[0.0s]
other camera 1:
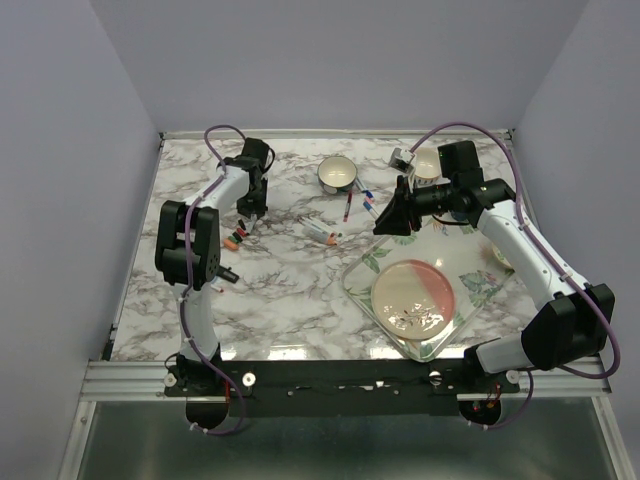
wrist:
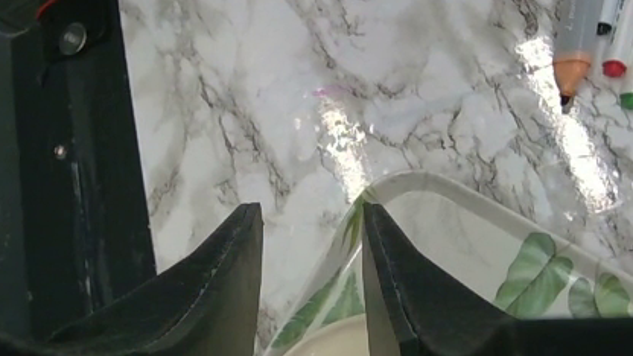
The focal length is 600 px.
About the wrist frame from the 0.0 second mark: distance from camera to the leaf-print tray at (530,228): 0.334 meters.
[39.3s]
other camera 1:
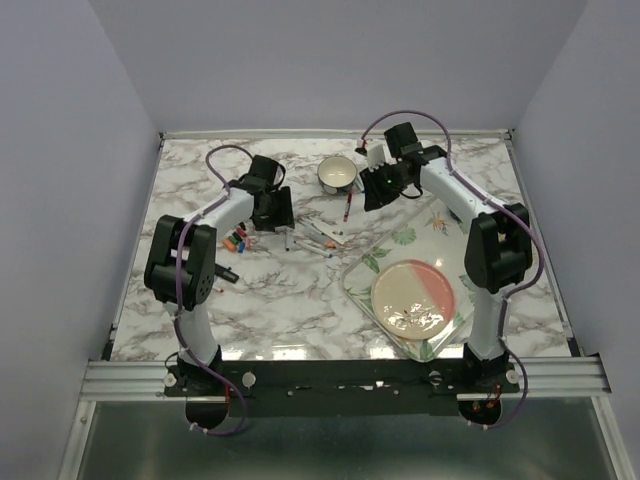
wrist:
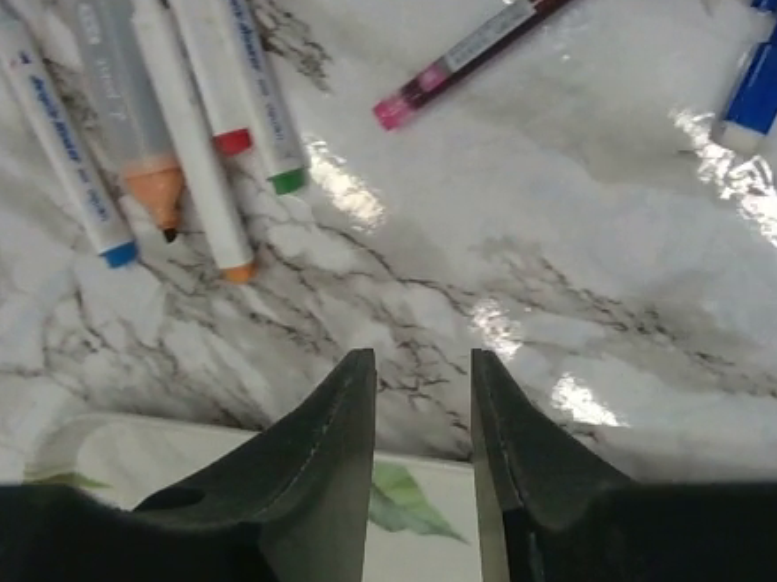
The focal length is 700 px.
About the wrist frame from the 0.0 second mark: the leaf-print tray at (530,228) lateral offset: 0.116 meters to the right.
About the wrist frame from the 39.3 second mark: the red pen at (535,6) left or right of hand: Right.
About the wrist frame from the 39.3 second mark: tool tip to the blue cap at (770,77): 0.126 meters.
